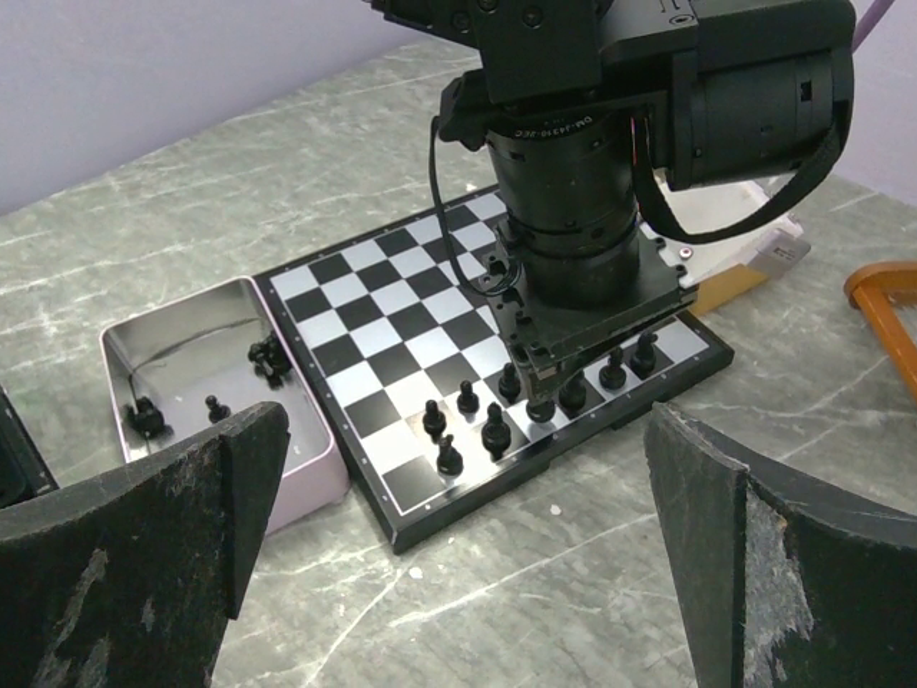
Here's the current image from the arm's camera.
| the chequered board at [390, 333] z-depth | 0.481 m |
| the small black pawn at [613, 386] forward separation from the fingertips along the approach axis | 0.176 m |
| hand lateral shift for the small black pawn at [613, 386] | right: 0.093 m |
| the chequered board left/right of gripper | left |
